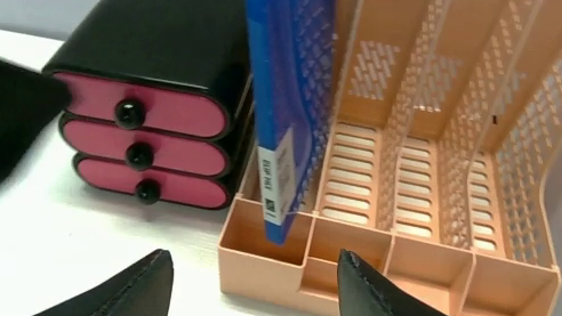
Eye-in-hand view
| the rack vs the black round knob seen at (129, 110) closest | the black round knob |
| the black round knob seen at (129, 110) to the rack seen at (480, 43) dist | 41.1 centimetres |
| the black round knob seen at (129, 110) width (real) | 2.9 centimetres |
